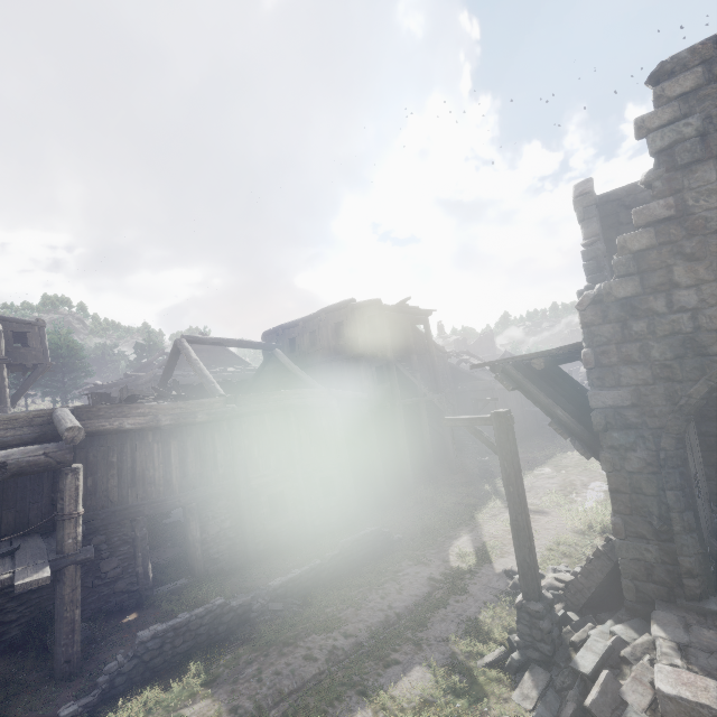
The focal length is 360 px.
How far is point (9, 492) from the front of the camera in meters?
8.74

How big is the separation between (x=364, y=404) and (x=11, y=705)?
13606 millimetres

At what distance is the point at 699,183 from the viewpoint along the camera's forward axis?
621 cm

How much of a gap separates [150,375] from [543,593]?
29.5 metres

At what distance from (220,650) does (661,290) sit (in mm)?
11557

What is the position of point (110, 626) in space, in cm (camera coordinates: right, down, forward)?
(-626, 677, 905)

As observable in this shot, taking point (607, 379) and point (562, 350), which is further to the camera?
point (562, 350)

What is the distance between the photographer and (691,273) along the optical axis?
630cm

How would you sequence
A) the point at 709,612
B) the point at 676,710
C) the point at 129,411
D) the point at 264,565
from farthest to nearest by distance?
1. the point at 264,565
2. the point at 129,411
3. the point at 709,612
4. the point at 676,710

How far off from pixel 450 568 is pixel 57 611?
9.56 meters

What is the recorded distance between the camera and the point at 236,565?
12016mm

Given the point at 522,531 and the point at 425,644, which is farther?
the point at 425,644

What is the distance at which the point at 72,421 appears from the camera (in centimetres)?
835

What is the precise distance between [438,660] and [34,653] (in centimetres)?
850

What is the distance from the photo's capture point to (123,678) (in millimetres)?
6855

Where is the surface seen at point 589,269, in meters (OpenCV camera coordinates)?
(6.50, -2.50, 10.07)

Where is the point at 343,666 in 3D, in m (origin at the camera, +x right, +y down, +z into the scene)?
(-0.29, 5.94, 6.92)

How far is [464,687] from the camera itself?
249 inches

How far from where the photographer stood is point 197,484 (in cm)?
1173

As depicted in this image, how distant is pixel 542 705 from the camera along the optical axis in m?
5.73

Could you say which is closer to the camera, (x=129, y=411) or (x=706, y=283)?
(x=706, y=283)

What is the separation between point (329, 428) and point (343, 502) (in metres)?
3.21

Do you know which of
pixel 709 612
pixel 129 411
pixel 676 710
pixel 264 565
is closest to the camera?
pixel 676 710
